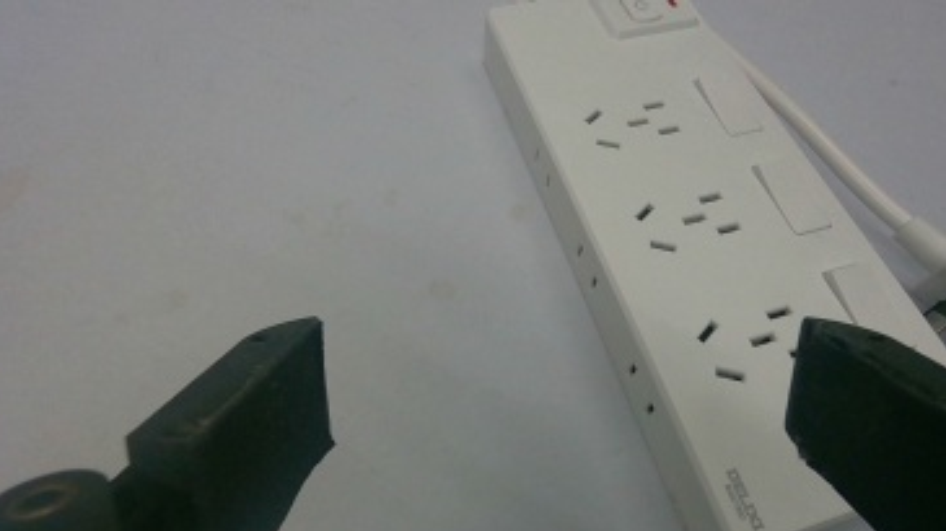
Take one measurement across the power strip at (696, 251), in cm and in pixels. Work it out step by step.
Physical size: about 8.9 cm
Edge pixels: (587, 299), (831, 192)
Size in pixels = sqrt((831 - 587)^2 + (299 - 192)^2) = 266 px
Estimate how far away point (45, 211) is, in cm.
20.1
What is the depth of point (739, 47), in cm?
25.6
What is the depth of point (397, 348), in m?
0.180
